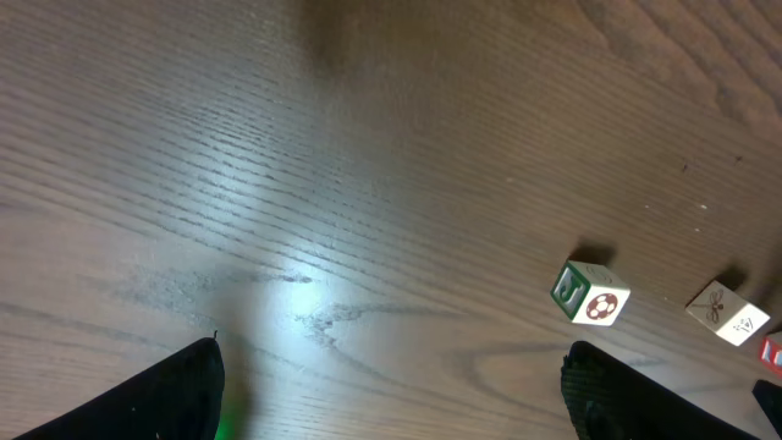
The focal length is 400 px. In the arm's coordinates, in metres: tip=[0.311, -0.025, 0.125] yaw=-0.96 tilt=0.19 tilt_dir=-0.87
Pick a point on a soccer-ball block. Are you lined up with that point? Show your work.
Soccer-ball block: pixel (590, 293)
Going straight down, the gripper lands at: (346, 178)
Error right in the image ≈ 0.142 m
Error up in the image ≈ -0.070 m
Image right, in the arm's axes = (cos(yaw), sin(yaw)) = (cos(-0.96), sin(-0.96)) = (0.574, -0.819)
Image up, in the arm's axes = (-sin(yaw), cos(yaw)) = (0.819, 0.574)
Move = error right × image right + error up × image up = 0.142 × (0.574, -0.819) + (-0.070) × (0.819, 0.574) = (0.024, -0.156) m
Goal = tip + move = (0.311, -0.025) + (0.024, -0.156) = (0.335, -0.181) m
Distance to move = √(0.024² + (-0.156)²) = 0.158 m
Lined up (within 0.02 m)? 0.158 ≥ 0.02, so no
